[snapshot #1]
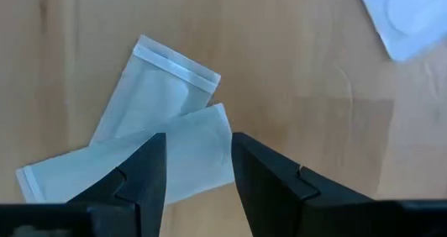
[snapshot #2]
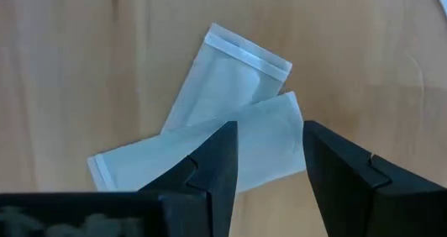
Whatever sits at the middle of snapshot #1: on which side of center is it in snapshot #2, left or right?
right
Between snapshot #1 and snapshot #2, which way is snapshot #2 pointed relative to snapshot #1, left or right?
left
